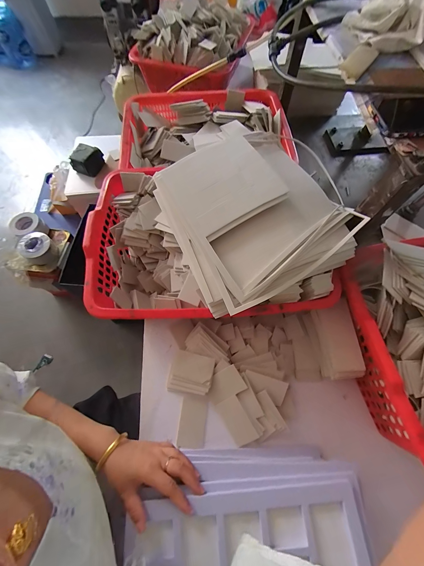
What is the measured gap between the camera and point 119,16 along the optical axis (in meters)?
1.444

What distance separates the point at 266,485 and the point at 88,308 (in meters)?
0.410

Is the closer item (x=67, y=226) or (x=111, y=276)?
(x=111, y=276)

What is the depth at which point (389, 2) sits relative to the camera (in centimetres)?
40.0

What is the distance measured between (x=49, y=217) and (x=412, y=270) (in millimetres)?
1703

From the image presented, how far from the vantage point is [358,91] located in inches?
14.25

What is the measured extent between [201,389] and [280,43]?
2.356 ft

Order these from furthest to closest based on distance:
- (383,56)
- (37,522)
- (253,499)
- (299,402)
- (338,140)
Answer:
(338,140) → (299,402) → (383,56) → (253,499) → (37,522)

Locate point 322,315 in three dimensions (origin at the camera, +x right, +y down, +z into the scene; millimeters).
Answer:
(239, 70, 498)

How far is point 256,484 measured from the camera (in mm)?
371

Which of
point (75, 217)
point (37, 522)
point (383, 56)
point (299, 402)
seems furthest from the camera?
point (75, 217)

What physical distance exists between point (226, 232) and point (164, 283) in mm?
203

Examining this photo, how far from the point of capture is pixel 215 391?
0.479 m

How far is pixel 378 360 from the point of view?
0.370 m

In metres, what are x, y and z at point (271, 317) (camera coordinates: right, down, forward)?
(0.143, 0.083, 0.558)

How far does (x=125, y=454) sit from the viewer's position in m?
0.369

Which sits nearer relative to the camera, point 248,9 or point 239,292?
point 239,292

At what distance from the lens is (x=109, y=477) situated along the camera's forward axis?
352mm

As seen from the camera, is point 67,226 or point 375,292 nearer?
point 375,292

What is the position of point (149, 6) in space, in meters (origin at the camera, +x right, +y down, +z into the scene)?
(-0.381, -1.682, 1.408)

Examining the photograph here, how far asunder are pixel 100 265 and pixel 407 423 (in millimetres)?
570

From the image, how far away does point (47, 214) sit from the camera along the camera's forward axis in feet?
4.578

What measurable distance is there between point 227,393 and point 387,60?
67.2 centimetres
